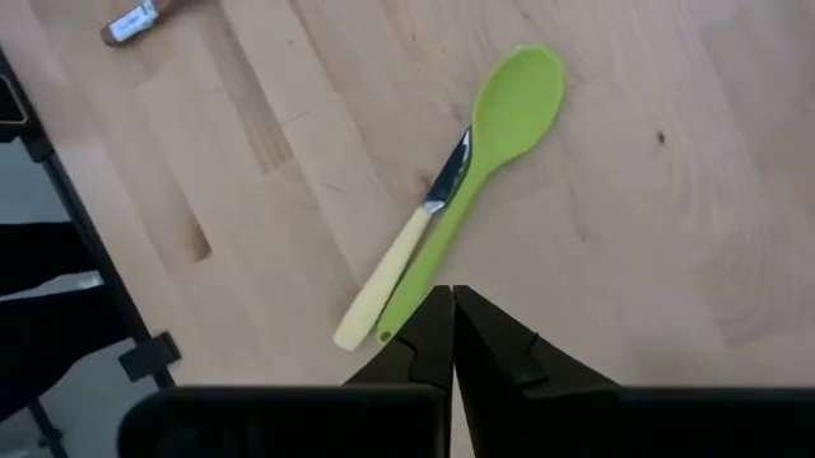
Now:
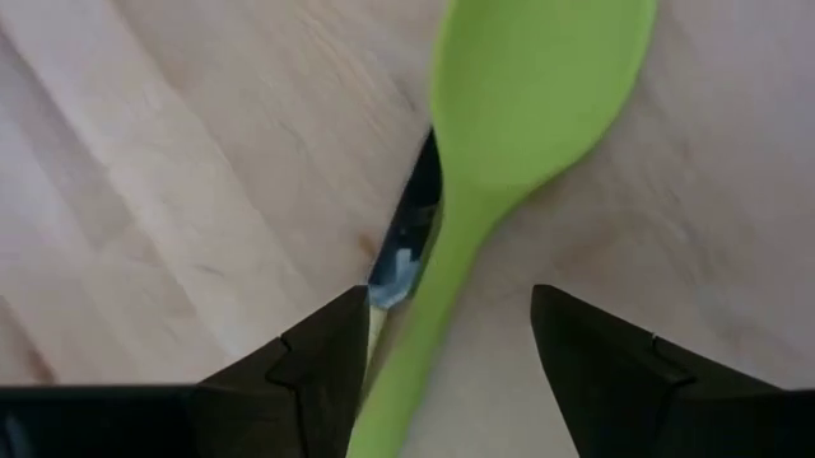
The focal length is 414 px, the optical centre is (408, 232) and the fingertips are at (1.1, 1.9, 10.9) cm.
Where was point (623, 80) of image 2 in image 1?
[548, 121]
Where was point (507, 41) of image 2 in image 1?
[507, 97]
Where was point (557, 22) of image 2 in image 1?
[527, 93]
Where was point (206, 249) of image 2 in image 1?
[334, 177]
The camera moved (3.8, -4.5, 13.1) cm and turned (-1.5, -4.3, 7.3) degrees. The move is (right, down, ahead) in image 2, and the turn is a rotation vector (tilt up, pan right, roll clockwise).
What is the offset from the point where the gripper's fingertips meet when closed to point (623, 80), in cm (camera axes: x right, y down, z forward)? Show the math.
Same point in image 1: (548, 121)
Lens distortion: small
With the camera's turn undone = (548, 121) rotated by (1.5, 4.3, -7.3) degrees = (568, 86)
Shift in x = 568 - 623 = -55 px
Pixels from centre = 568 - 408 = 160 px
Depth = (focal length * move right - pixels from centre * move ahead) / shift = (414 * 3.8 - 160 * 13.1) / (-55) = (1573.2 - 2096) / (-55) = -522.8 / (-55) = 9.5 cm
Right of the camera = (x - centre x) * depth / focal length = (623 - 408) * 9.5 / 414 = 4.9 cm
Down from the camera = (y - centre y) * depth / focal length = (80 - 232) * 9.5 / 414 = -3.5 cm
Offset = (right, down, depth) - fingertips = (4.9, -3.5, 9.5) - (1.1, 1.9, 10.9) = (3.8, -5.4, -1.4) cm
If I closed now, would that point be between the fingertips? no
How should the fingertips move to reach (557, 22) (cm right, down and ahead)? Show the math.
Same point in image 1: (527, 93)
Lens distortion: small
With the camera's turn undone = (527, 93) rotated by (1.5, 4.3, -7.3) degrees = (543, 61)
Shift in y = 61 - 22 = 39 px
Pixels from centre = 61 - 232 = -171 px
Depth = (focal length * move down - pixels from centre * move ahead) / shift = (414 * (-4.5) - (-171) * 13.1) / 39 = (-1863 - (-2240.1)) / 39 = 377.1 / 39 = 9.7 cm
Right of the camera = (x - centre x) * depth / focal length = (557 - 408) * 9.7 / 414 = 3.5 cm
Down from the camera = (y - centre y) * depth / focal length = (22 - 232) * 9.7 / 414 = -4.9 cm
Offset = (right, down, depth) - fingertips = (3.5, -4.9, 9.7) - (1.1, 1.9, 10.9) = (2.4, -6.8, -1.2) cm
If I closed now, would that point be between the fingertips? no
